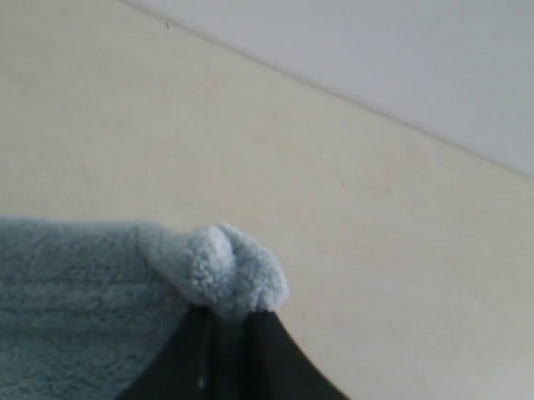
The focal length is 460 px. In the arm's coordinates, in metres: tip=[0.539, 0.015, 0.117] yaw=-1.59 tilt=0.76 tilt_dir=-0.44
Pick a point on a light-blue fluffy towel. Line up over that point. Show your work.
Light-blue fluffy towel: pixel (55, 311)
Where the gripper would land: (134, 342)
Gap right in the image ≈ -0.042 m
Gap up in the image ≈ 0.003 m
Image right, in the arm's axes = (cos(yaw), sin(yaw)) = (cos(-1.59), sin(-1.59)) = (-0.019, -1.000)
Image up, in the arm's axes = (-sin(yaw), cos(yaw)) = (1.000, -0.019)
Move = gap right × image right + gap up × image up = -0.042 × (-0.019, -1.000) + 0.003 × (1.000, -0.019) = (0.004, 0.042) m
Goal = tip + move = (0.539, 0.015) + (0.004, 0.042) = (0.543, 0.057) m
Distance to move = √(0.004² + 0.042²) = 0.042 m
Lined up before the move (within 0.02 m)? 0.042 ≥ 0.02, so no
